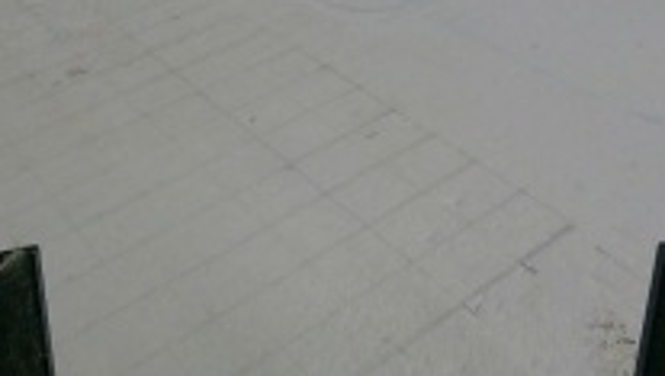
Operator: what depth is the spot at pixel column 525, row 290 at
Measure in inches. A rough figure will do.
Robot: about 8 inches
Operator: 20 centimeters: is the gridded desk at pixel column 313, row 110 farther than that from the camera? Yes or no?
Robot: yes
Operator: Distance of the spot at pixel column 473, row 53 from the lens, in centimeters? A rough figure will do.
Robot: about 29 centimeters
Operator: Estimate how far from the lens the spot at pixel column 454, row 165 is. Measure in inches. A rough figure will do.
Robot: about 9 inches
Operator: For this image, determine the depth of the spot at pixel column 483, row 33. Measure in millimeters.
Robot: about 305 millimeters
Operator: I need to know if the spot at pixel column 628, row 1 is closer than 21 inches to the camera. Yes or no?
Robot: yes
